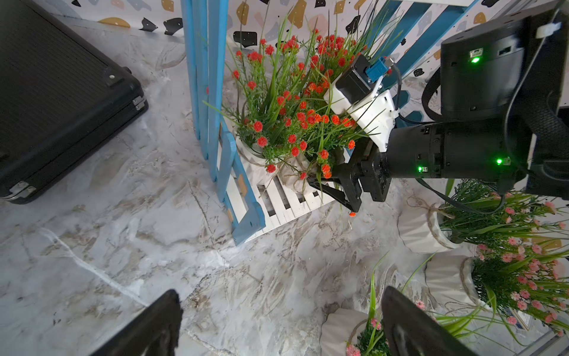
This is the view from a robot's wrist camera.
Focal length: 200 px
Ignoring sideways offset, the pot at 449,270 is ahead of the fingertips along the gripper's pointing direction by 0.203 m.
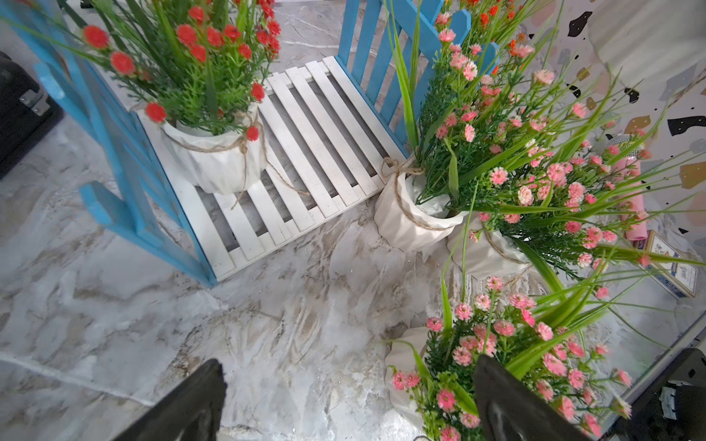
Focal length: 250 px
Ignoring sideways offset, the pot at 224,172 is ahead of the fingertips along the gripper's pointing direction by 0.170 m.
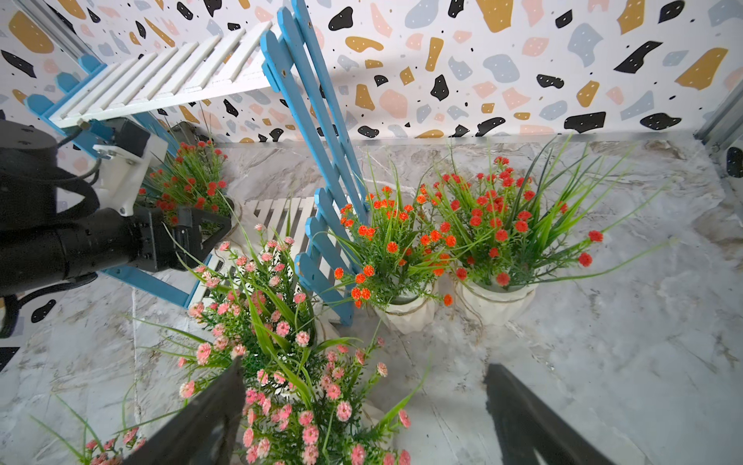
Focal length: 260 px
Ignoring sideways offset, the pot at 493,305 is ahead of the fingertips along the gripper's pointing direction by 0.154 m.
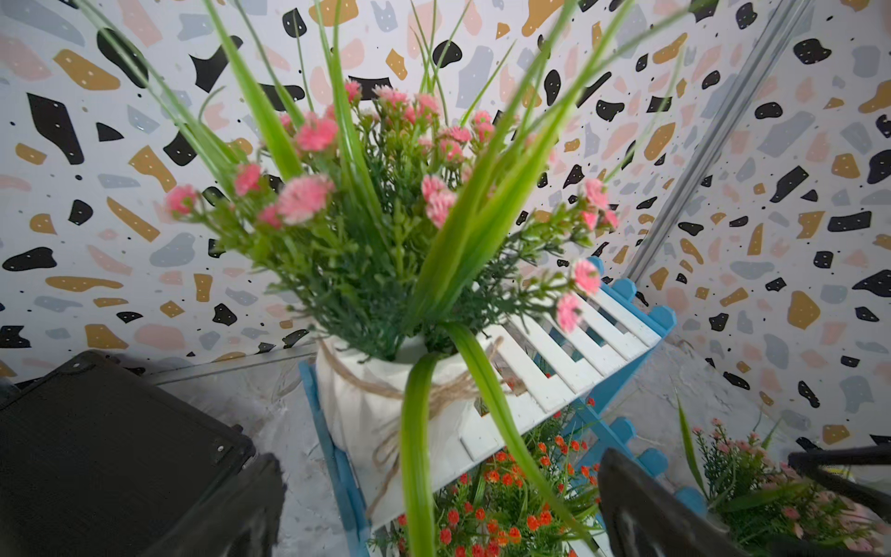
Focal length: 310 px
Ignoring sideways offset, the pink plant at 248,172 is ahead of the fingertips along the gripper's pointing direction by 0.026 m.
